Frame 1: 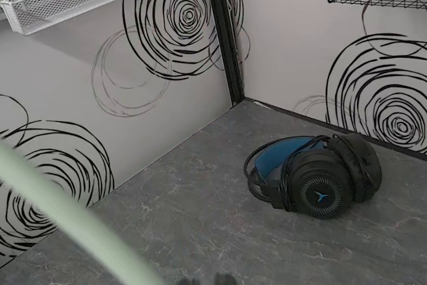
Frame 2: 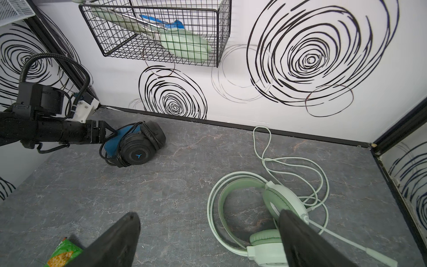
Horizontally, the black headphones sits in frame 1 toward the right.
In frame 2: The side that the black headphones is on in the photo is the left.
